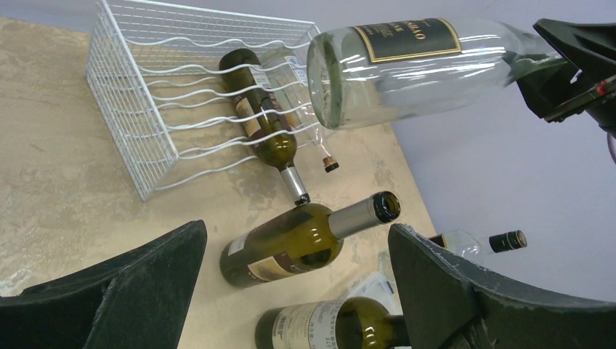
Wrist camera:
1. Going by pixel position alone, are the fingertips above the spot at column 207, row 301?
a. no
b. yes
b
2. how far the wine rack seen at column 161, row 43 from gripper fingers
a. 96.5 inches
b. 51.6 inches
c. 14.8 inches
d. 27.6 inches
c
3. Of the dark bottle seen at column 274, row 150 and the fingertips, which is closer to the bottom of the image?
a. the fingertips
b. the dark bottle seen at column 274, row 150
a
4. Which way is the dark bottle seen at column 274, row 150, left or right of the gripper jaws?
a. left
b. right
a
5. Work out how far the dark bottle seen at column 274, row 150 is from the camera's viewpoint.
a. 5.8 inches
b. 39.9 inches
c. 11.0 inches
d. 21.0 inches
d
